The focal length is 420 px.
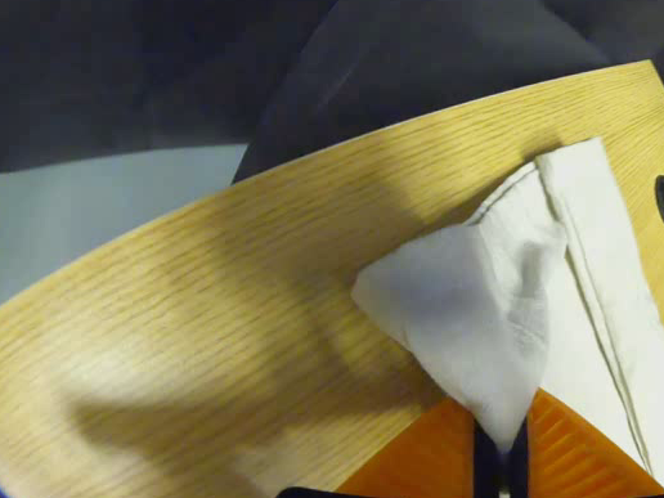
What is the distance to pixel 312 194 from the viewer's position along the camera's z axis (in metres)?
0.166

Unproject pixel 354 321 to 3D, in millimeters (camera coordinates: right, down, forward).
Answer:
(8, 32, 161)

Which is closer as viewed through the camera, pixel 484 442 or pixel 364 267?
pixel 484 442

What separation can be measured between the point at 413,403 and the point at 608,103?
1.011 feet

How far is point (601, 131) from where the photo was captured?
0.254 meters

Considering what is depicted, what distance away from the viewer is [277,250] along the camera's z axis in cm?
15.7

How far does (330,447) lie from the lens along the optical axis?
146 millimetres

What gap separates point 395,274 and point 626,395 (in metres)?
0.181

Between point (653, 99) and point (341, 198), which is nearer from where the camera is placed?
point (341, 198)

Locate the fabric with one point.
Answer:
(478,321)

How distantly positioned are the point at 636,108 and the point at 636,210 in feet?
0.433

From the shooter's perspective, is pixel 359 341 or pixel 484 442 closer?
pixel 484 442

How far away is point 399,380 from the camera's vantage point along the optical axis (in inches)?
6.37

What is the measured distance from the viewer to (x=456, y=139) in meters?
0.197

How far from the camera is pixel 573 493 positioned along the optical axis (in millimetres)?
69

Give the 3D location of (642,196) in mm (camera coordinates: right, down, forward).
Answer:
(249, -48, 262)

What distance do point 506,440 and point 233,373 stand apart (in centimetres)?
9.4

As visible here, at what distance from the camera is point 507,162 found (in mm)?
208
